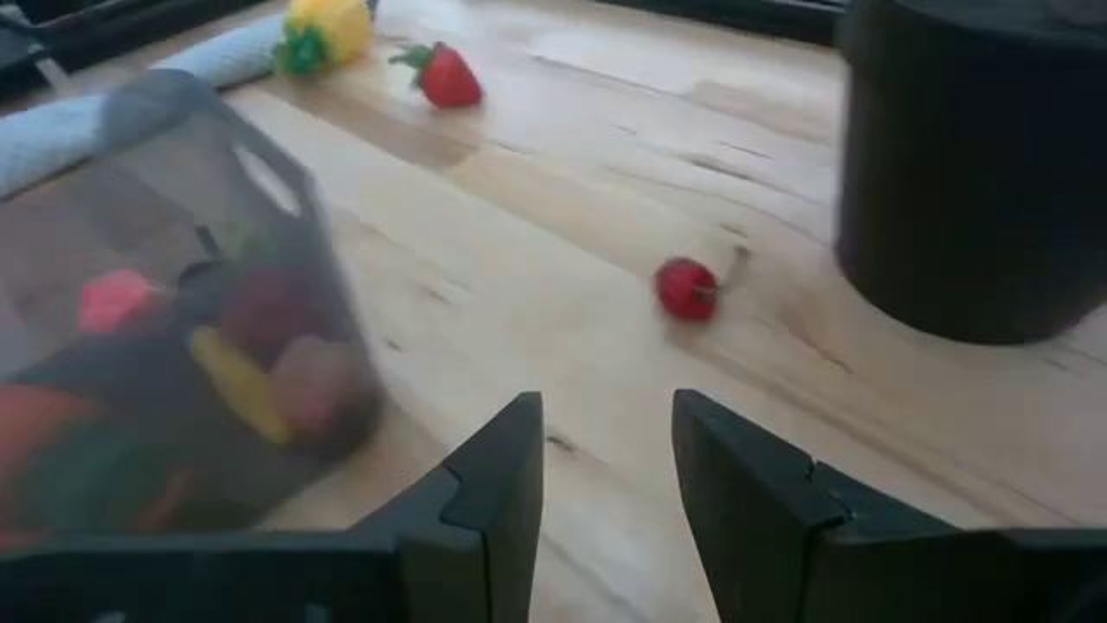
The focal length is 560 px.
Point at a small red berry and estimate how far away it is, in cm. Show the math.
Pixel: (687, 288)
Edge pixels: (686, 258), (686, 321)
Apparent size = 321 - 258 = 63 px
Physical size ≈ 2.2 cm
Distance from the camera = focal length × physical size / apparent size = 560 × 2.2 / 63 = 19.6 cm
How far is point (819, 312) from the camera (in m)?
0.194
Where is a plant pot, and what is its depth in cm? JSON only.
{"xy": [978, 165], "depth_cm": 13.8}
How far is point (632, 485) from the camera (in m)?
0.159
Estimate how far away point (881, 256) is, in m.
0.181
